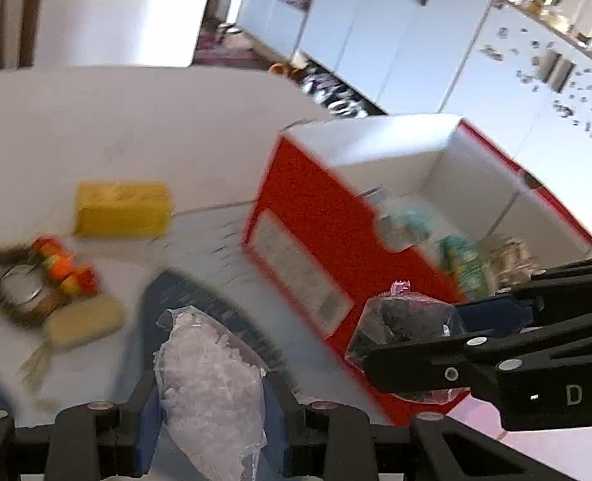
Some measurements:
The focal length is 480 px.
> depth from camera for the spot at pixel (464, 179)
Roughly 20.4 inches from the viewpoint.
> Looking at this photo, what's the depth of the open box at (321, 251)?
Somewhere near 12.8 inches.
> Which sits closer to the camera, the spot at pixel (499, 143) or the spot at pixel (552, 346), in this frame?
The spot at pixel (552, 346) is closer.
> Distance of the spot at pixel (156, 295) from the lens?
12.6 inches, roughly.
> Find the distance between the spot at pixel (397, 448) and the camera.
About 3.6 inches from the camera.
> Tell me how far into the scene the spot at pixel (264, 61) sits, measured from the camera.
I'd say 110.1 inches.
> I'd like the distance from the camera to the spot at pixel (134, 381).
I'd say 10.5 inches.
> Can you estimate how far the spot at pixel (156, 295) is from the open box at (321, 251)?
About 4.6 inches apart.
